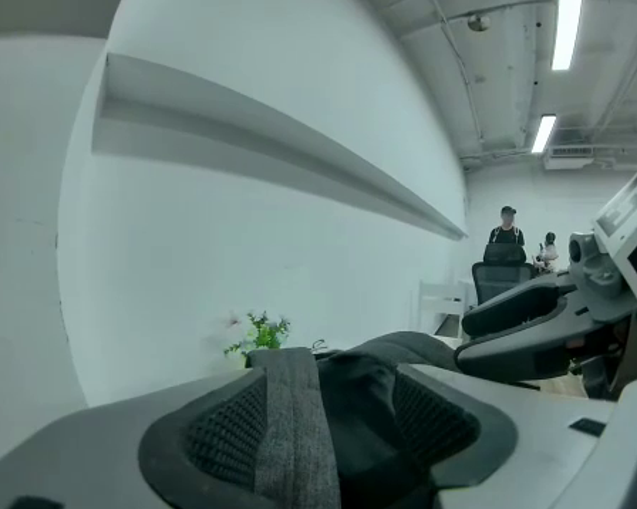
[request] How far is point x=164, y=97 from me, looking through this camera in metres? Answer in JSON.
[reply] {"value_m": 0.410}
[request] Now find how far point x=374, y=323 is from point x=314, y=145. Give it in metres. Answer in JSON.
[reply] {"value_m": 1.037}
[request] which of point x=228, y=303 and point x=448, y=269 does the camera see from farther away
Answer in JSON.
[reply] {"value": "point x=448, y=269"}
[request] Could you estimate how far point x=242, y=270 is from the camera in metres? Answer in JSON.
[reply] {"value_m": 0.644}
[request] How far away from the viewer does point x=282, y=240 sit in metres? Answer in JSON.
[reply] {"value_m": 0.752}
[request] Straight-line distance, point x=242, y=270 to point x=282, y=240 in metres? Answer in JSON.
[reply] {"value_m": 0.180}
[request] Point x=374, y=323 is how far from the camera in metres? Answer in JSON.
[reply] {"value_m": 1.260}
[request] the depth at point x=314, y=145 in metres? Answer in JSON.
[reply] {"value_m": 0.754}
